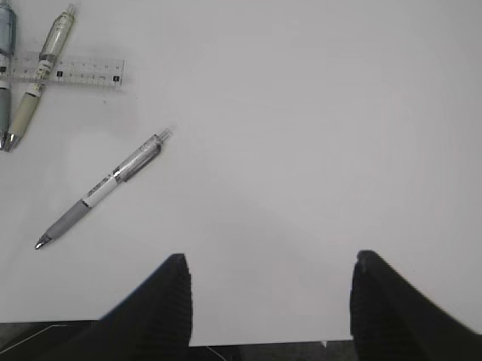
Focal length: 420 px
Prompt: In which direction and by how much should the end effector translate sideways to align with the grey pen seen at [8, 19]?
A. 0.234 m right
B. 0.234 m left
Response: B

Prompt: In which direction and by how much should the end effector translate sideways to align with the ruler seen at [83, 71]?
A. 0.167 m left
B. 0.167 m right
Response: A

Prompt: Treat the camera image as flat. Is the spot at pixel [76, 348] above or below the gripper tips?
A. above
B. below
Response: B

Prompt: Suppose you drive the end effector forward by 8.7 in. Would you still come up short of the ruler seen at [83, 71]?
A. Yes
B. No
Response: A

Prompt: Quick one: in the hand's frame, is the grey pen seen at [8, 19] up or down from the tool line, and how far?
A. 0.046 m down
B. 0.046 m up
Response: B

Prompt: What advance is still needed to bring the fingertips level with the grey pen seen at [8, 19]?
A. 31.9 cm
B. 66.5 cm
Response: A

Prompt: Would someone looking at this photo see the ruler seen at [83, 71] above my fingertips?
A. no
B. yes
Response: B

